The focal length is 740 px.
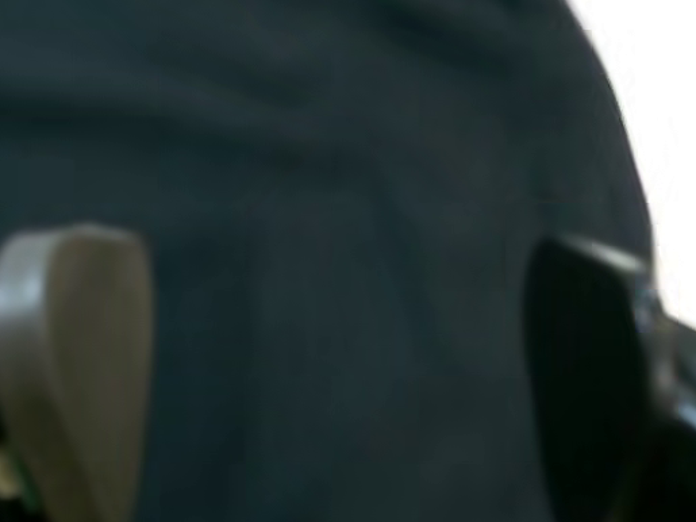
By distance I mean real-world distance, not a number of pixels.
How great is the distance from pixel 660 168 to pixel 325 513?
15.1cm

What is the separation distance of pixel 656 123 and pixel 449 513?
5.72 inches

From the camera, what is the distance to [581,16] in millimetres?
258

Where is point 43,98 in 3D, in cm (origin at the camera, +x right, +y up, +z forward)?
(-7.0, 3.7, 17.5)

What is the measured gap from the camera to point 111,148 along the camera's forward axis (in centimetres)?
17.7

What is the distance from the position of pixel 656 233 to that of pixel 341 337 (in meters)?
0.113

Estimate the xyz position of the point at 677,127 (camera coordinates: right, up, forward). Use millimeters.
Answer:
(105, 42, 245)

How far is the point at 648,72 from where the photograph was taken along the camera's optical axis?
0.830 ft

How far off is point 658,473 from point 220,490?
0.121m

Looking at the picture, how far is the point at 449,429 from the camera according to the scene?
17.2cm

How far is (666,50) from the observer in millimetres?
258

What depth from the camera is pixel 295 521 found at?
171mm

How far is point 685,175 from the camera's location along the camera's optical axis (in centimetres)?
23.8

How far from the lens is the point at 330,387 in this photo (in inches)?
6.78

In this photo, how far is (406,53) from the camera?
21.2cm

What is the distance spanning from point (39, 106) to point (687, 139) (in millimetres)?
192

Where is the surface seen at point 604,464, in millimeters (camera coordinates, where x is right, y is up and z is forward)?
(29, -23, 83)

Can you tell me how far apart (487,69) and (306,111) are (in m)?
0.055
